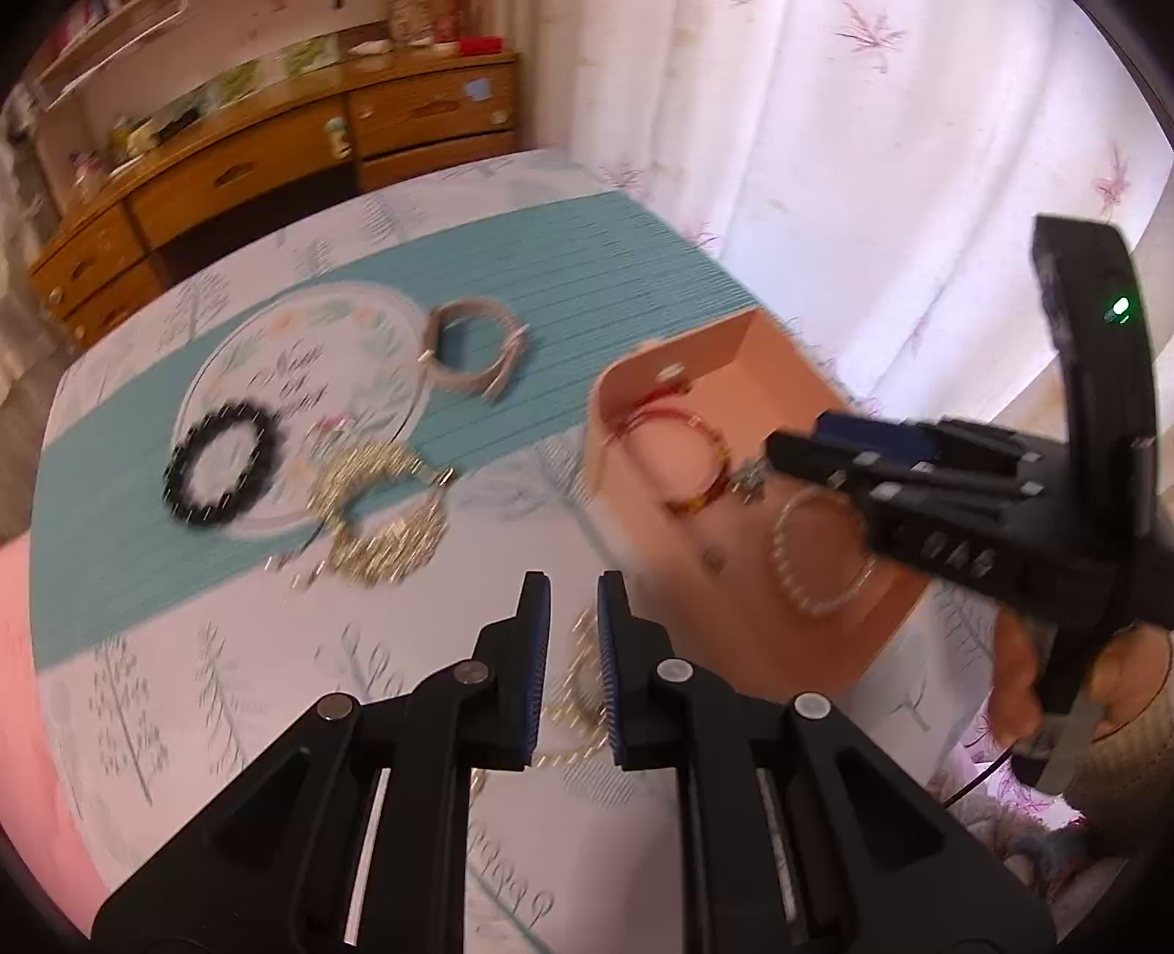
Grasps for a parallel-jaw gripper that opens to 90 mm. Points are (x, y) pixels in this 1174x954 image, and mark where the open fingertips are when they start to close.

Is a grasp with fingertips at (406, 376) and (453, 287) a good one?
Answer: No

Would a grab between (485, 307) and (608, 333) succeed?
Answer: No

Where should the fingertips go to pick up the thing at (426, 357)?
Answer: [[409, 363], [542, 339]]

